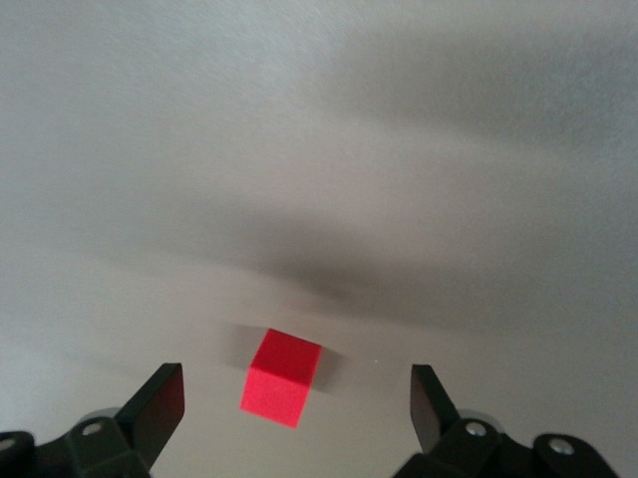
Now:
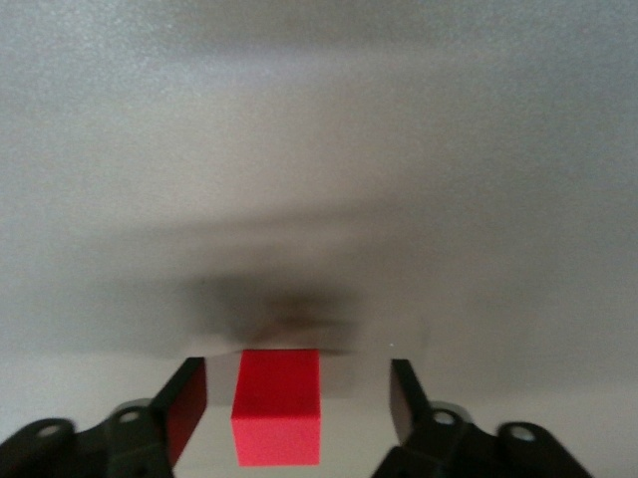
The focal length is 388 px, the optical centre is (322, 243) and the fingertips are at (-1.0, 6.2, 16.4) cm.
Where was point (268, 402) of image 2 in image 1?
[276, 364]
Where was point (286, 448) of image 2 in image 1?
[278, 405]
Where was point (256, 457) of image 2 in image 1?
[254, 405]
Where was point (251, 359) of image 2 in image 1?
[273, 336]
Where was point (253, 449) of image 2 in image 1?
[255, 397]
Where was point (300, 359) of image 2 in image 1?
[307, 348]
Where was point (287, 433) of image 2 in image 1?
[283, 393]
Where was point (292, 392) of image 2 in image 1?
[294, 365]
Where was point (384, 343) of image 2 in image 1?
[371, 358]
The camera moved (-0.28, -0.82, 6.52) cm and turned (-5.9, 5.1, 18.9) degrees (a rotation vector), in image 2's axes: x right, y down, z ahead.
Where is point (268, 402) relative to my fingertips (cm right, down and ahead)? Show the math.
Same point in image 1: (276, 364)
Lens distortion: small
Corrected for the turn = (276, 364) rotated by (5.9, -5.1, -18.9) degrees = (278, 337)
Parallax in y = 337 - 402 = -65 px
Pixels from centre = 337 - 243 = 94 px
Depth = (focal length * move down - pixels from centre * move ahead) / parallax = (388 * (-0.82) - 94 * 6.52) / (-65) = (-318.16 - 612.88) / (-65) = -931.04 / (-65) = 14.3 cm
Right of the camera = (x - centre x) * depth / focal length = (268 - 322) * 14.3 / 388 = -2.0 cm
Down from the camera = (y - centre y) * depth / focal length = (402 - 243) * 14.3 / 388 = 5.9 cm
Offset = (right, down, depth) - fingertips = (-2.0, 5.9, 14.3) - (-1.0, 6.2, 16.4) = (-1.0, -0.3, -2.1) cm
Would the fingertips close on that exact spot? yes
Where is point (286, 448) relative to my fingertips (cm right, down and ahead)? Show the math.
Same point in image 1: (278, 405)
Lens distortion: small
Corrected for the turn = (278, 405) rotated by (5.9, -5.1, -18.9) degrees = (293, 372)
Parallax in y = 372 - 448 = -76 px
Pixels from centre = 372 - 243 = 129 px
Depth = (focal length * move down - pixels from centre * move ahead) / parallax = (388 * (-0.82) - 129 * 6.52) / (-76) = (-318.16 - 841.08) / (-76) = -1159.24 / (-76) = 15.3 cm
Right of the camera = (x - centre x) * depth / focal length = (286 - 322) * 15.3 / 388 = -1.4 cm
Down from the camera = (y - centre y) * depth / focal length = (448 - 243) * 15.3 / 388 = 8.1 cm
Offset = (right, down, depth) - fingertips = (-1.4, 8.1, 15.3) - (-1.0, 6.2, 16.4) = (-0.4, 1.9, -1.1) cm
Would the fingertips close on that exact spot? no
